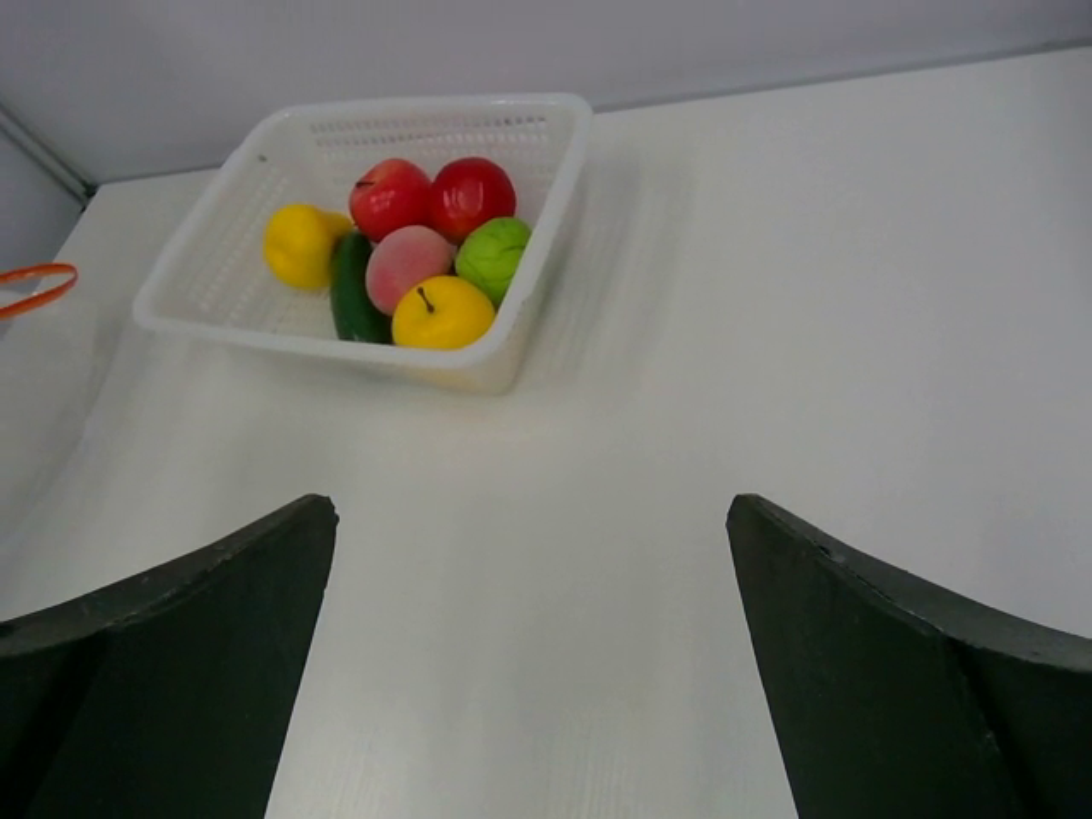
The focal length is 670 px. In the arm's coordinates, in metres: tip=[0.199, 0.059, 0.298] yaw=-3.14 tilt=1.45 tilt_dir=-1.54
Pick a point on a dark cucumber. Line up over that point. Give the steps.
Dark cucumber: pixel (359, 323)
Where the gripper would land: (666, 713)
Error right in the picture ≈ -0.217 m
Error up in the picture ≈ 0.298 m
Picture right, in the arm's axes = (cos(yaw), sin(yaw)) = (cos(-3.14), sin(-3.14)) = (-1.000, -0.002)
Picture up, in the arm's axes = (-sin(yaw), cos(yaw)) = (0.002, -1.000)
Move = error right · picture right + error up · picture up = -0.217 · (-1.000, -0.002) + 0.298 · (0.002, -1.000) = (0.218, -0.298) m
Target = tip + move = (0.199, 0.059) + (0.218, -0.298) = (0.417, -0.239) m
Length of the move = √(0.218² + (-0.298)²) = 0.369 m
Lined up before moving (within 0.02 m)? 0.369 ≥ 0.02, so no
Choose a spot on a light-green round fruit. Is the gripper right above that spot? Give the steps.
Light-green round fruit: pixel (490, 255)
Where the gripper would land: (666, 713)
Error right in the picture ≈ -0.095 m
Error up in the picture ≈ 0.320 m
Picture right, in the arm's axes = (cos(yaw), sin(yaw)) = (cos(-3.14), sin(-3.14)) = (-1.000, -0.002)
Picture up, in the arm's axes = (-sin(yaw), cos(yaw)) = (0.002, -1.000)
Move = error right · picture right + error up · picture up = -0.095 · (-1.000, -0.002) + 0.320 · (0.002, -1.000) = (0.096, -0.320) m
Target = tip + move = (0.199, 0.059) + (0.096, -0.320) = (0.295, -0.261) m
Length of the move = √(0.096² + (-0.320)²) = 0.334 m
Lined up (within 0.02 m)? 0.334 ≥ 0.02, so no
